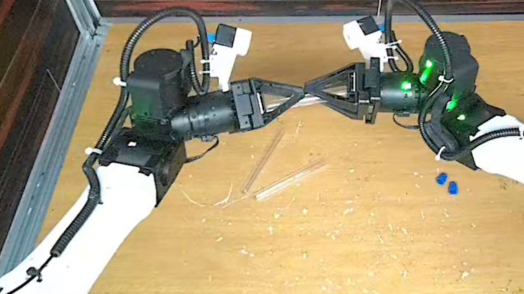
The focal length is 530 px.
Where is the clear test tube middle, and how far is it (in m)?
(276, 141), 1.010 m
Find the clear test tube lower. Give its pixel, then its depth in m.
(317, 168), 0.978 m
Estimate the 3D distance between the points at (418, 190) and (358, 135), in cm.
15.4
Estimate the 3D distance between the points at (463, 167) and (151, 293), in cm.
53.4
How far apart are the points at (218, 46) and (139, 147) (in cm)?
16.7
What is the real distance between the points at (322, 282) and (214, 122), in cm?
36.3
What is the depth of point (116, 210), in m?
0.523
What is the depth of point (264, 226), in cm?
91.1
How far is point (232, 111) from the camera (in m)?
0.676
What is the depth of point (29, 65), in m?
1.012
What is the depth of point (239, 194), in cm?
94.7
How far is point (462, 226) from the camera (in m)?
0.908
